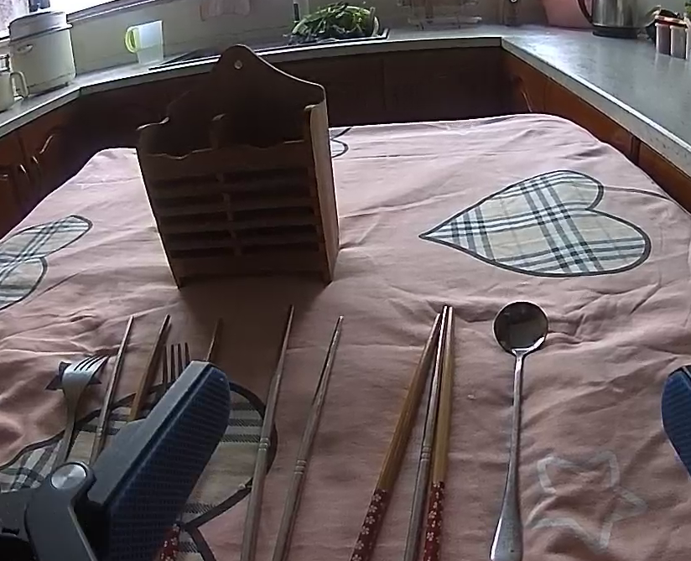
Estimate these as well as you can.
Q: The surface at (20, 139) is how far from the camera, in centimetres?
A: 129.5 cm from the camera.
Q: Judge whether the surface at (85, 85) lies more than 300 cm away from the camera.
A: no
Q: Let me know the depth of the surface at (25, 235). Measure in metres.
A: Roughly 0.579 m from the viewpoint.
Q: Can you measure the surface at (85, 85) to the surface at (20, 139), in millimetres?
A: It's about 373 mm.
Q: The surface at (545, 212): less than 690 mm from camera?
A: yes
